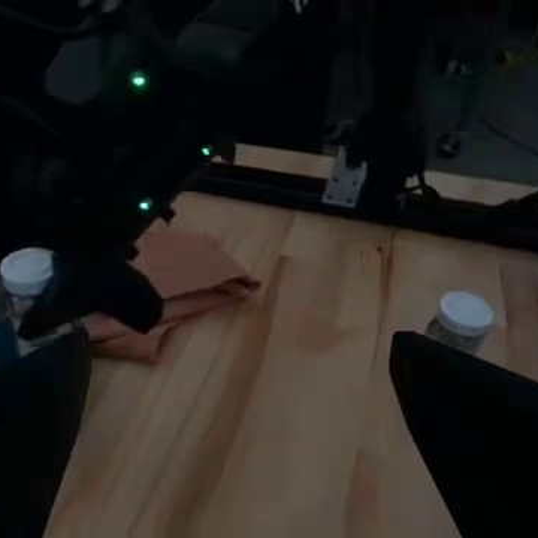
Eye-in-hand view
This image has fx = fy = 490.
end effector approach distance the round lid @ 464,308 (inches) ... 12
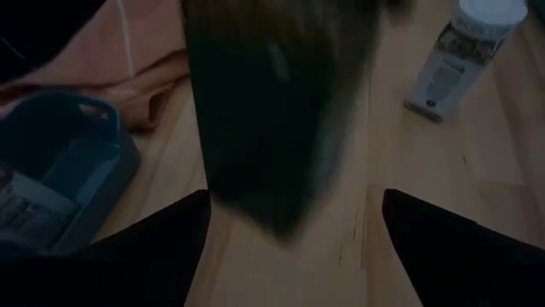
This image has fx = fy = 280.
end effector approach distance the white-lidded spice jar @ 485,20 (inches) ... 5
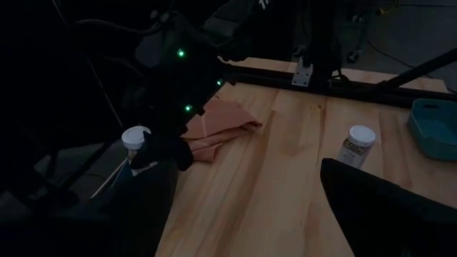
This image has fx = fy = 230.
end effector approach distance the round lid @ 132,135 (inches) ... 10
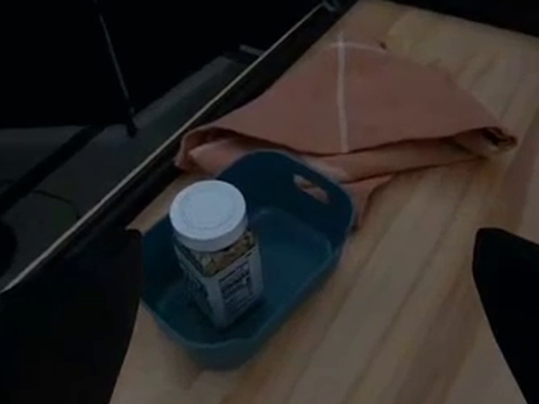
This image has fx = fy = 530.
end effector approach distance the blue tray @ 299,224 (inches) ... 11
